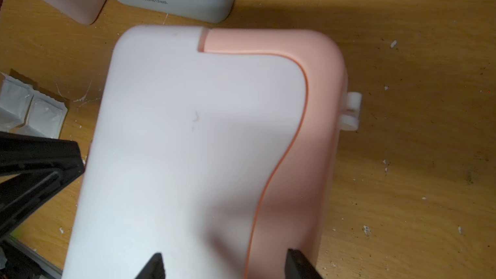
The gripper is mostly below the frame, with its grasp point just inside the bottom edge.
| axial distance tip to the small white clip (cm) | 4 |
| left or right from the gripper to the small white clip | right |
